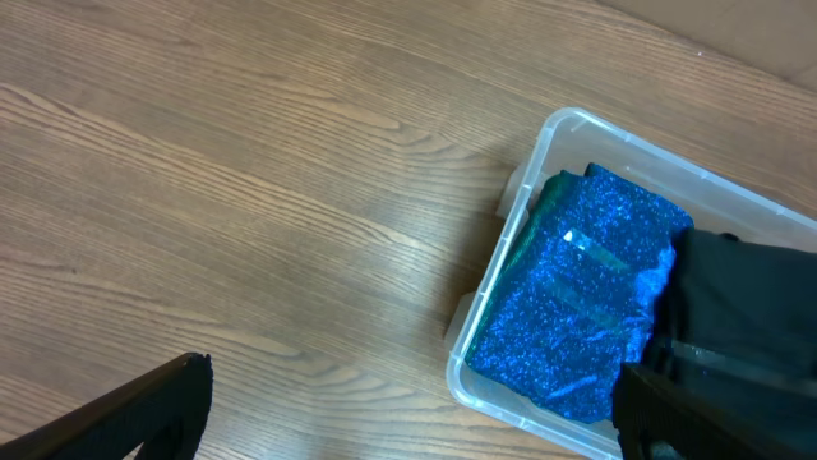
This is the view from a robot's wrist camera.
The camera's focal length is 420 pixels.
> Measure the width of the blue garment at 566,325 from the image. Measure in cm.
Around 14.4 cm.
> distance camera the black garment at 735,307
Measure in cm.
Around 36.0 cm.
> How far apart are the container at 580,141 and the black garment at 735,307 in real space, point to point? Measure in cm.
Around 20.0 cm.
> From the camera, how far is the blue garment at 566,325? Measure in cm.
Around 36.2 cm.
